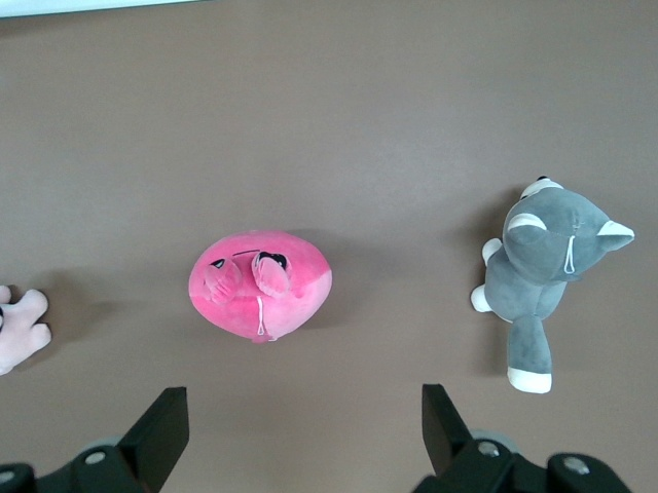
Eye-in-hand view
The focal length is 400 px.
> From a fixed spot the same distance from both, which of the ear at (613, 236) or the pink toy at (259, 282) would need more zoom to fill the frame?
the ear
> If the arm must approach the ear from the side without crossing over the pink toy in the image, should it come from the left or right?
right
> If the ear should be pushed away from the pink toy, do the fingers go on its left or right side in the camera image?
left
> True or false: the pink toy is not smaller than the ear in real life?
true
